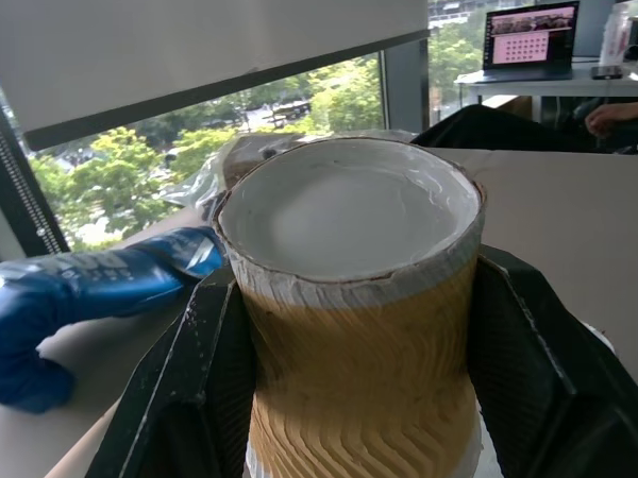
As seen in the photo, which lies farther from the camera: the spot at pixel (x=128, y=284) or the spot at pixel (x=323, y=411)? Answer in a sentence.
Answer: Looking at the spot at pixel (x=128, y=284) and the spot at pixel (x=323, y=411), the one further back is the spot at pixel (x=128, y=284).
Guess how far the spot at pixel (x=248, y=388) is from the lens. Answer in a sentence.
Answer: From the viewpoint of this photo, the spot at pixel (x=248, y=388) is 7.9 centimetres away.
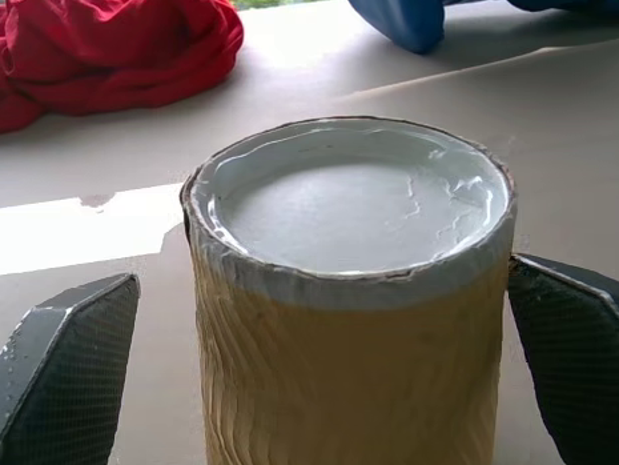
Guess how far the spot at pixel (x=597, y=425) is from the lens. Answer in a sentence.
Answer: From the viewpoint of this photo, the spot at pixel (x=597, y=425) is 7.3 centimetres away.
